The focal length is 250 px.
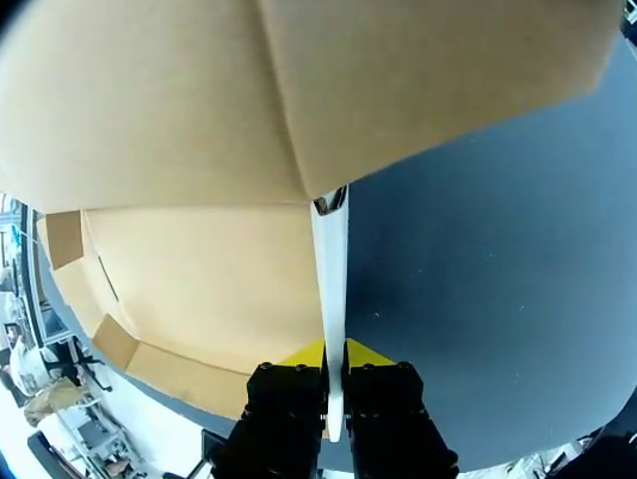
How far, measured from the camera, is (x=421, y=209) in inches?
5.38

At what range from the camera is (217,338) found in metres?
0.139

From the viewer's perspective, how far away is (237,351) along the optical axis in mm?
140

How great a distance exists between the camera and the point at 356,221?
145 millimetres

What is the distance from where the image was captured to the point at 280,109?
2.43 inches

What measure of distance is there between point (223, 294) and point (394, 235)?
100mm

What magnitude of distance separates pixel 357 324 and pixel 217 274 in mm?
87

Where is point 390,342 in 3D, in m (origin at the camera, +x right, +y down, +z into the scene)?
(0.045, 0.064, 0.144)

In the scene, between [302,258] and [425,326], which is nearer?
[302,258]

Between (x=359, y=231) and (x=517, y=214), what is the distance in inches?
4.11

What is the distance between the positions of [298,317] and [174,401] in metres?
0.212

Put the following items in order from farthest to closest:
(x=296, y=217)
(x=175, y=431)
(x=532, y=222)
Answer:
(x=175, y=431)
(x=532, y=222)
(x=296, y=217)

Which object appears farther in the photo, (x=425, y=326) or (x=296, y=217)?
(x=425, y=326)

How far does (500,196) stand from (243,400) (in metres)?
0.209

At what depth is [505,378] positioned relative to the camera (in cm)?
12.5

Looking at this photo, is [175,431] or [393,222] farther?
[175,431]

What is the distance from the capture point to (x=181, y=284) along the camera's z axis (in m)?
0.127

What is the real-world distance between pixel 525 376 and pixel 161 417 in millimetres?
2062

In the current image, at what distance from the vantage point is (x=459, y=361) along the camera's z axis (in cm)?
13.4

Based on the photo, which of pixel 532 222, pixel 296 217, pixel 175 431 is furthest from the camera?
pixel 175 431

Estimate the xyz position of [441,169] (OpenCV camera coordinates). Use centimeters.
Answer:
(7.3, -4.2, 13.2)

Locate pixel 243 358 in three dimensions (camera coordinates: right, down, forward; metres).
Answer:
(-0.048, 0.076, 0.143)

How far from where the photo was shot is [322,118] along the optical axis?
2.41 inches
